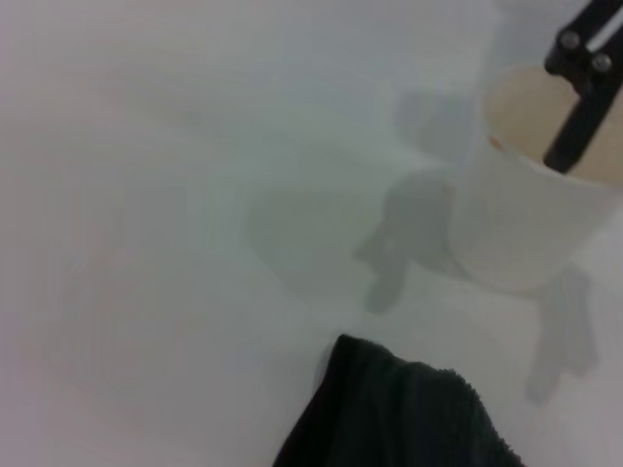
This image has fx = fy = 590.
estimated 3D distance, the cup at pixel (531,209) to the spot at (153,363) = 15.3 cm
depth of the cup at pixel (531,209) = 21.8 cm
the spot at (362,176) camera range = 30.4 cm
